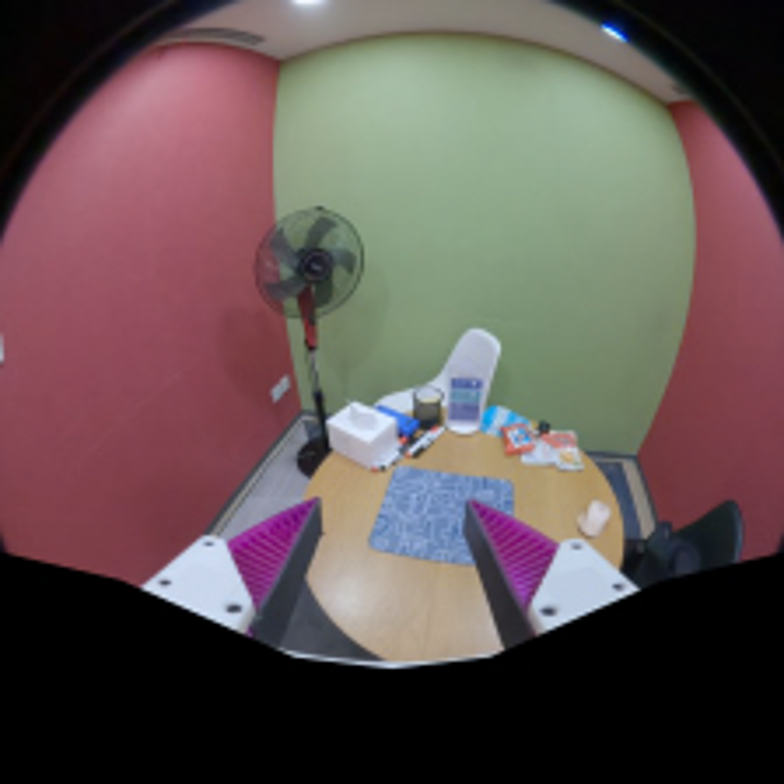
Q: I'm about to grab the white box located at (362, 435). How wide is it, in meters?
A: ~0.183 m.
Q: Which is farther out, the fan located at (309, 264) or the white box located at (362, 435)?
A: The fan.
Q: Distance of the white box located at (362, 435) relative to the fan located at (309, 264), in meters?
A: ~0.685 m.
